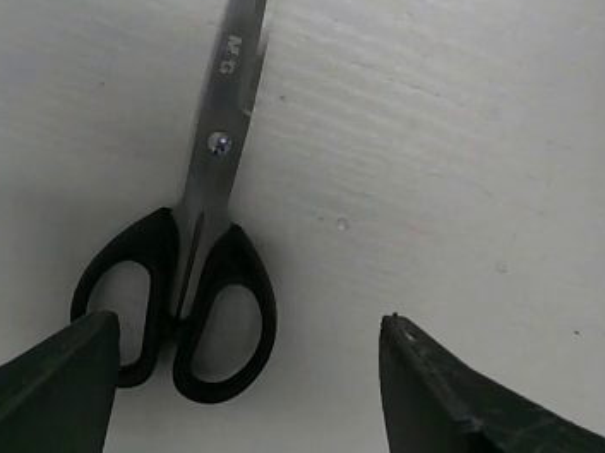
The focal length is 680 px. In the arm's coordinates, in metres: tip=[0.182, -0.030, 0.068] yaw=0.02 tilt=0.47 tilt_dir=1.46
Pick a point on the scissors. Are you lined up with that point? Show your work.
Scissors: pixel (192, 251)
Spot straight below the gripper: (240, 229)
Error right in the image ~ -0.015 m
Error up in the image ~ -0.006 m
Image right, in the arm's axes = (cos(yaw), sin(yaw)) = (cos(0.02), sin(0.02)) = (1.000, 0.020)
Image up, in the arm's axes = (-sin(yaw), cos(yaw)) = (-0.020, 1.000)
Move = error right * image right + error up * image up = -0.015 * (1.000, 0.020) + (-0.006) * (-0.020, 1.000) = (-0.015, -0.006) m
New position = tip + move = (0.182, -0.030) + (-0.015, -0.006) = (0.167, -0.036) m
Length of the move = sqrt((-0.015)**2 + (-0.006)**2) = 0.016 m
Lined up (within 0.02 m)? 0.016 < 0.02, so yes
